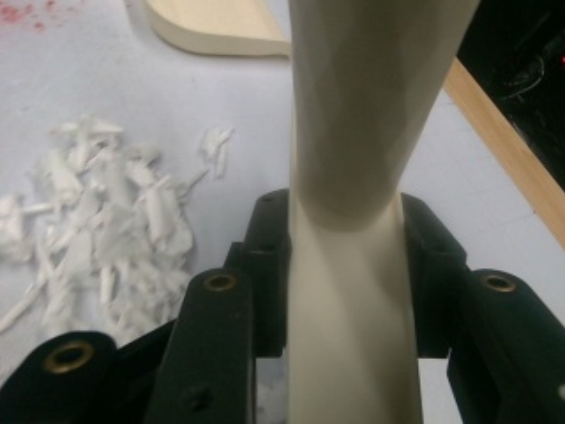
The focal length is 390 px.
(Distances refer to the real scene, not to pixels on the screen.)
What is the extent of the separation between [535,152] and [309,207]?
189.2cm

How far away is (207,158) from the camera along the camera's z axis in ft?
0.735

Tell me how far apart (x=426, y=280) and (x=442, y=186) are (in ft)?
0.725

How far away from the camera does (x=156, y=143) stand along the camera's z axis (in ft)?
0.714

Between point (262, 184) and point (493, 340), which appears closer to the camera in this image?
point (493, 340)

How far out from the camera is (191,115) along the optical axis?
0.779 feet

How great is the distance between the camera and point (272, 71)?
285mm

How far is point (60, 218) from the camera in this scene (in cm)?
17.5

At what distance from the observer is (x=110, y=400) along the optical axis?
5.8cm

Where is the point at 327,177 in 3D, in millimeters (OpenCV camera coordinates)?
(10, -8, 85)

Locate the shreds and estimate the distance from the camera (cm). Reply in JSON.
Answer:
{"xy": [99, 219], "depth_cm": 18.0}

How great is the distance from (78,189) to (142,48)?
12.0 centimetres

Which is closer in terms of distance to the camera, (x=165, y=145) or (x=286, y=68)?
(x=165, y=145)

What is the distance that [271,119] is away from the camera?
0.845ft

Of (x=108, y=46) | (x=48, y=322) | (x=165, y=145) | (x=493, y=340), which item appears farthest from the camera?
(x=108, y=46)

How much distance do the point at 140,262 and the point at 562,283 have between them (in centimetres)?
27.9

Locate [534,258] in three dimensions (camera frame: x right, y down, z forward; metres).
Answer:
(0.182, 0.034, 0.266)

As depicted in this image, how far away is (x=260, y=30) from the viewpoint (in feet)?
0.991
